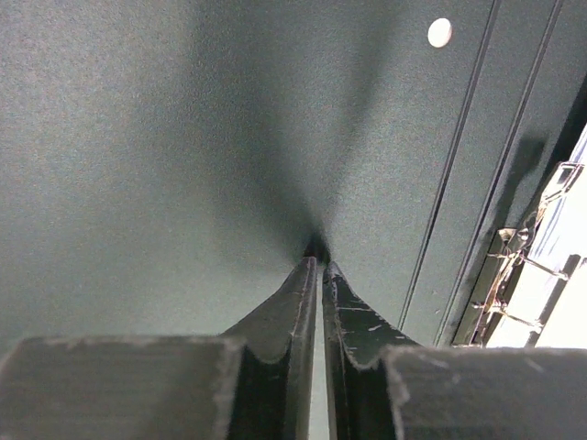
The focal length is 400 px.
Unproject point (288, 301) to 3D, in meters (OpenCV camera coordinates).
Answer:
(-0.001, 0.021, 0.101)

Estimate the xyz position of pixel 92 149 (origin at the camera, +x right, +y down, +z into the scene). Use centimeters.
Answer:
(-6.3, -2.2, 12.7)

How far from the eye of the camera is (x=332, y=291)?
11.1 cm

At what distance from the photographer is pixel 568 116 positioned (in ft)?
0.439

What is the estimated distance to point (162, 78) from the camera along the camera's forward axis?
119 mm

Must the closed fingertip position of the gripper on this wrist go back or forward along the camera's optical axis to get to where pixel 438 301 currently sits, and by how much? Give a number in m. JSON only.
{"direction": "forward", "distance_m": 0.020}

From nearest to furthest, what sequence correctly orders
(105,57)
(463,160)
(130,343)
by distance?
1. (130,343)
2. (105,57)
3. (463,160)

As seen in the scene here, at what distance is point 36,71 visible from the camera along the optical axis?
11.5 cm

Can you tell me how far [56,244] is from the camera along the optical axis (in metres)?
0.141

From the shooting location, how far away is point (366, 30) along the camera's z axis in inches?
4.56

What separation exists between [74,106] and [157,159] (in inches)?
1.06

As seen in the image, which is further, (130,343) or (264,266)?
(264,266)

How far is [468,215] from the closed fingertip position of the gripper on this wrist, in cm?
6.3

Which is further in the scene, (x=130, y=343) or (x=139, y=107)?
(x=139, y=107)

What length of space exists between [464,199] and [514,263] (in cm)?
3.6

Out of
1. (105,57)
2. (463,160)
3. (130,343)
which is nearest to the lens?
(130,343)

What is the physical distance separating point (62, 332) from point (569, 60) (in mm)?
209

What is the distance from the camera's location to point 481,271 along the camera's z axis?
6.37 inches

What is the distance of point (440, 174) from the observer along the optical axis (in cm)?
14.1

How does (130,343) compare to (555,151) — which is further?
(555,151)

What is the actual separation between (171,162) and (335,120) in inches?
2.15

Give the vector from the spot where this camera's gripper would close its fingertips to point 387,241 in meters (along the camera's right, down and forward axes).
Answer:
(0.028, -0.011, 0.003)

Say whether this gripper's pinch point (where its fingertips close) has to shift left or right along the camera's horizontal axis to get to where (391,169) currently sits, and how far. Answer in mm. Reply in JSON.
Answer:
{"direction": "right", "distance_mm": 25}

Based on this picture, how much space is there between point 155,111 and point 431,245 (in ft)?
0.364

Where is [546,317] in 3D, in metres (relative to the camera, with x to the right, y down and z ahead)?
(0.103, 0.040, 0.154)

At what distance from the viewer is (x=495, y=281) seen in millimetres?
158
